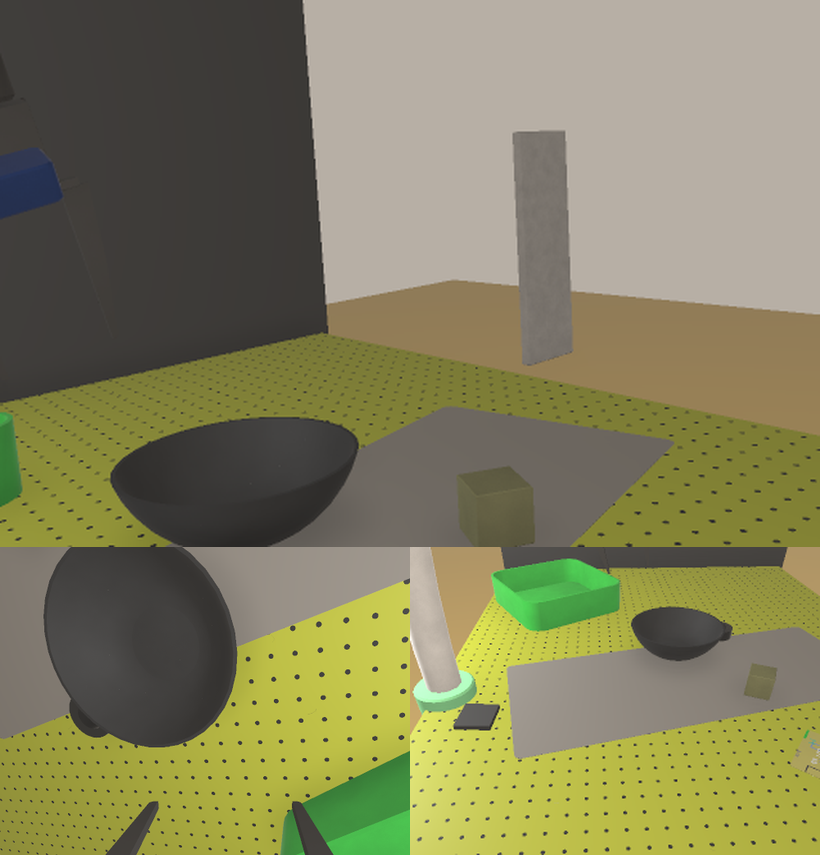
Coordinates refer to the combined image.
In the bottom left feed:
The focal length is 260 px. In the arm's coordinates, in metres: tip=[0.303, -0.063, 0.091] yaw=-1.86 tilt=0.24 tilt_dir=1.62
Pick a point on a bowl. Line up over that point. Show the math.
Bowl: at (140, 636)
Spot straight below the gripper: (262, 714)
Offset right in the picture ≈ -0.122 m
Offset up in the picture ≈ 0.074 m
Picture right, in the arm's axes = (cos(yaw), sin(yaw)) = (cos(-1.86), sin(-1.86)) = (-0.285, -0.958)
Picture up, in the arm's axes = (-sin(yaw), cos(yaw)) = (0.958, -0.285)
Move = offset right × picture right + offset up × picture up = -0.122 × (-0.285, -0.958) + 0.074 × (0.958, -0.285) = (0.106, 0.096) m
New position = tip + move = (0.303, -0.063) + (0.106, 0.096) = (0.409, 0.033) m
Distance to move = √(0.106² + 0.096²) = 0.143 m
Lined up before the move (within 0.02 m)? 0.143 ≥ 0.02, so no
